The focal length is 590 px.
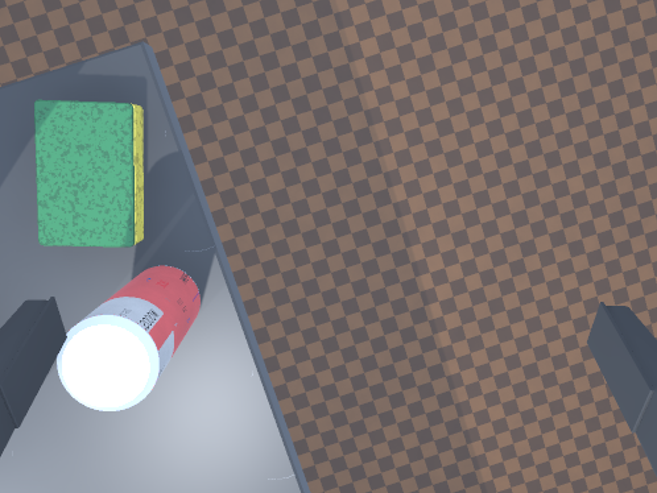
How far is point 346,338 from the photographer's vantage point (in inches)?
45.86

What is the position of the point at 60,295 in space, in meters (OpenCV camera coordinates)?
(-0.197, 0.036, 0.442)

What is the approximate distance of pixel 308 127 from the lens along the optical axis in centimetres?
109.2

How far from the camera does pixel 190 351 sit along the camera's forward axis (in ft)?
1.486

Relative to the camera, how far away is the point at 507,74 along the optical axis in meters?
1.090

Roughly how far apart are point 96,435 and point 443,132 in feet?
2.736

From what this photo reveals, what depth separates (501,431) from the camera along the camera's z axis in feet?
3.977

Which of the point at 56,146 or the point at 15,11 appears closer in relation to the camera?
the point at 56,146

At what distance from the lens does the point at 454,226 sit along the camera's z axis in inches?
44.70

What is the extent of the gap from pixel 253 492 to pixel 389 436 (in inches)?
30.50

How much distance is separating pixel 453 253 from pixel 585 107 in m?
0.371

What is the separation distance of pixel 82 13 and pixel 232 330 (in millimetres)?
841

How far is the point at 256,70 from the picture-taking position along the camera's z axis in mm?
1071

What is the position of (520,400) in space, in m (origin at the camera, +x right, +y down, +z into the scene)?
(0.386, 0.308, 1.202)

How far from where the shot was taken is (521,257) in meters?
1.152

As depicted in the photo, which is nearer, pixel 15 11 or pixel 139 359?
pixel 139 359
